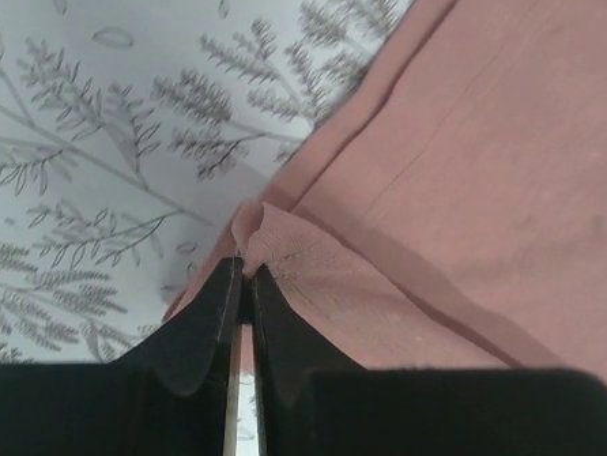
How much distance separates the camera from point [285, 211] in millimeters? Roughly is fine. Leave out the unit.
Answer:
170
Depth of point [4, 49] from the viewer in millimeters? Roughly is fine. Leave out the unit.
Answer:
148
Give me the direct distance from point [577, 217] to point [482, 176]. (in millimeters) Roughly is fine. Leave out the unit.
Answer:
38
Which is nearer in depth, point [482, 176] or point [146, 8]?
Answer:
point [146, 8]
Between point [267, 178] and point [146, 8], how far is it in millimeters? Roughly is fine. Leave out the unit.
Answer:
63
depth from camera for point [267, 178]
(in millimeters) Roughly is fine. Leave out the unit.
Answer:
172
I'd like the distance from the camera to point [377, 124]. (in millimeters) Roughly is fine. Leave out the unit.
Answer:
169
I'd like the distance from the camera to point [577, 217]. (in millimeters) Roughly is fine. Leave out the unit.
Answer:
189
